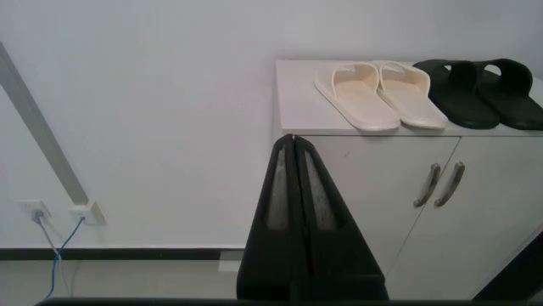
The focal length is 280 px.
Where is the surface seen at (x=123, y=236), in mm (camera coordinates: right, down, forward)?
(-430, 234, 801)

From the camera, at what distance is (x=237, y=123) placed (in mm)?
586

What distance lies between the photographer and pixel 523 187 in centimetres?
39.5

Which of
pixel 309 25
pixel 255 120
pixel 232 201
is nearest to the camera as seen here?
pixel 309 25

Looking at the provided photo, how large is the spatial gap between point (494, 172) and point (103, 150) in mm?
717

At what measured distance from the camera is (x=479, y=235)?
0.46 meters

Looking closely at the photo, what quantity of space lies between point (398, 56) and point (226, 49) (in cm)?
31.8

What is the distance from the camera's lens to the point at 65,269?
831mm

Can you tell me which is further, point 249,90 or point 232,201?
point 232,201

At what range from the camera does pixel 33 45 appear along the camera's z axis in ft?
1.57

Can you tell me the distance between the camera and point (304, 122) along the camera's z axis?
0.32m

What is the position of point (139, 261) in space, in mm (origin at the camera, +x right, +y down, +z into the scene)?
(-410, 326, 856)

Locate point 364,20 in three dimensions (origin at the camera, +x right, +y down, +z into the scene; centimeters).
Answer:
(16.0, -23.4, 48.5)

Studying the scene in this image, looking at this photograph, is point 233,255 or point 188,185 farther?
point 233,255

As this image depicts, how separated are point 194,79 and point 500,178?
512 mm

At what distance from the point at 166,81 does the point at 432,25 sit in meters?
0.49

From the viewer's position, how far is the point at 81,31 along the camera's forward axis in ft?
1.54

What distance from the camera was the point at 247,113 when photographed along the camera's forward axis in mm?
573

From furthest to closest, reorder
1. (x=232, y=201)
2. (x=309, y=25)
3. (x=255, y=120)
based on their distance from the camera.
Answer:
(x=232, y=201) > (x=255, y=120) > (x=309, y=25)

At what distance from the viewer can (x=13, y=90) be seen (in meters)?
0.52

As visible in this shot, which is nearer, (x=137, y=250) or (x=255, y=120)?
(x=255, y=120)

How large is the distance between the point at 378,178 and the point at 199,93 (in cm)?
36.5

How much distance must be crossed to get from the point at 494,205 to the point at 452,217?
0.193ft
